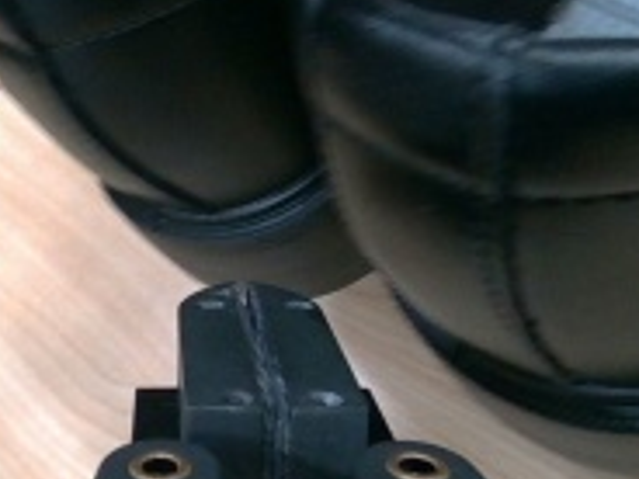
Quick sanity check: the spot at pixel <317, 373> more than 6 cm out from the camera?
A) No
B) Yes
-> B) Yes
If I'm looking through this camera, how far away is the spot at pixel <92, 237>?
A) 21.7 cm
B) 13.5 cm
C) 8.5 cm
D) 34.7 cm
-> D) 34.7 cm
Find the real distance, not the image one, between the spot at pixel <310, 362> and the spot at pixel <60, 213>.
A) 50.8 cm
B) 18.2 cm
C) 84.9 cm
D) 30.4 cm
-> D) 30.4 cm
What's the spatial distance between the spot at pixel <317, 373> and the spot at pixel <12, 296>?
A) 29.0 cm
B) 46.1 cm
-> A) 29.0 cm
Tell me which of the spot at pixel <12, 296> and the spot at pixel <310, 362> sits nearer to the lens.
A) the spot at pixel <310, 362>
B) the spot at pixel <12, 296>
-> A) the spot at pixel <310, 362>
